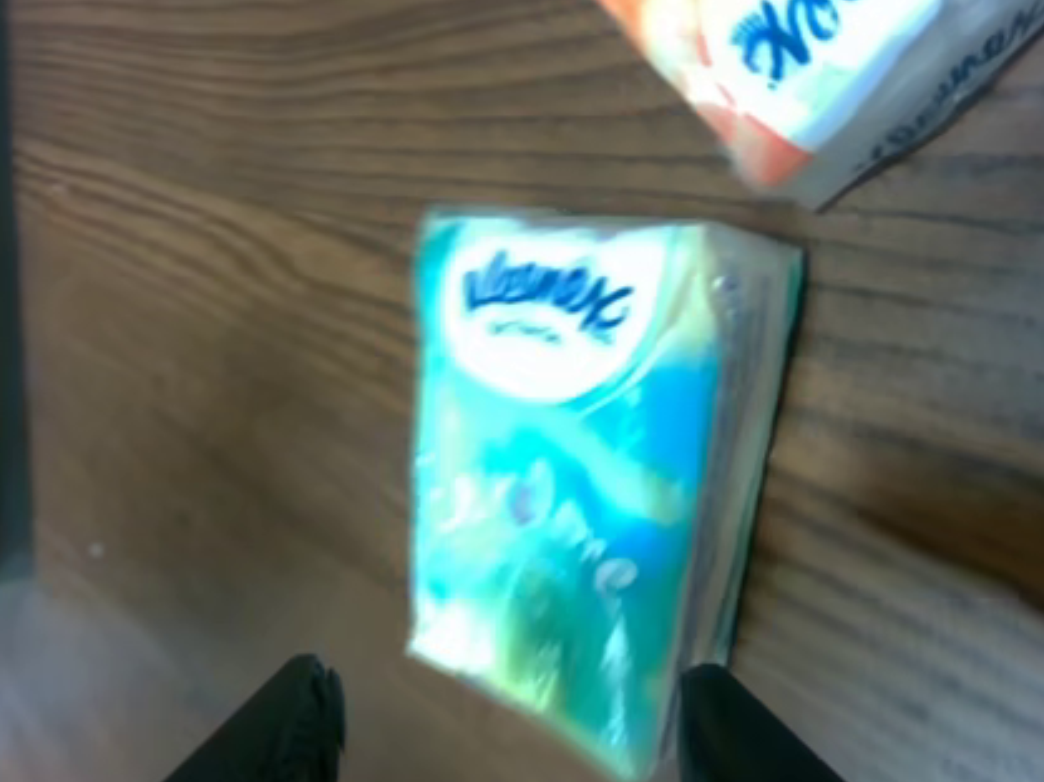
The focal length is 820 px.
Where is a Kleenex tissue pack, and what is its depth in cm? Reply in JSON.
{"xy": [605, 328], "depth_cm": 10.4}
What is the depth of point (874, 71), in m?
0.082
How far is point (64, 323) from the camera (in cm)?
30.6
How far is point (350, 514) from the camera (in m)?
0.197
